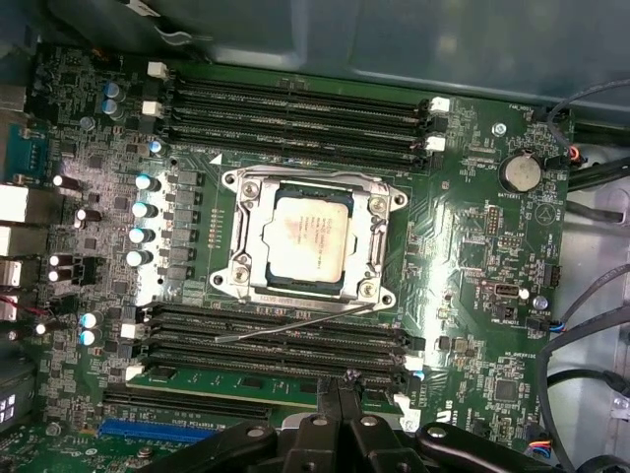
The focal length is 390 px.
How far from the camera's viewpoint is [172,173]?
0.217m

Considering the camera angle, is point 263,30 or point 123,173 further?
point 123,173

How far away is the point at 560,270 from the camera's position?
21.8 centimetres

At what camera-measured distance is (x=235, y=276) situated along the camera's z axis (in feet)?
0.694

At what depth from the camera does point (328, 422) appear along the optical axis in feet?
0.354

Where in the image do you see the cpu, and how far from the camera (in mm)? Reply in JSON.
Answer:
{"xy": [310, 236], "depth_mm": 211}

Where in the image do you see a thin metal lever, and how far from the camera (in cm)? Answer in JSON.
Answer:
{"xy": [266, 332], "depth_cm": 21.7}

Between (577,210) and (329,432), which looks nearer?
(329,432)

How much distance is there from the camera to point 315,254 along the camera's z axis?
0.212 m

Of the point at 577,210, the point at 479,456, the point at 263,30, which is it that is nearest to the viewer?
the point at 479,456

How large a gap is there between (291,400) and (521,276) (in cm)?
14.6

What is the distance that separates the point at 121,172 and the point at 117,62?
0.062 metres

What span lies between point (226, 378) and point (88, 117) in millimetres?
163

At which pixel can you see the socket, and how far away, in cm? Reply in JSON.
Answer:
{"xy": [244, 258], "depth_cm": 21.5}

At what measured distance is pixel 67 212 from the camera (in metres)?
0.216

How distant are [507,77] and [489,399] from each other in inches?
6.96

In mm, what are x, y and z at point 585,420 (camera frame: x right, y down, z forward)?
(168, 110, 239)

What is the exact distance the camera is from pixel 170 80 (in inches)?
8.14

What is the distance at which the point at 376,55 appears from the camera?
7.56 inches

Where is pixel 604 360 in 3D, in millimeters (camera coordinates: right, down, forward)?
(179, 73, 238)
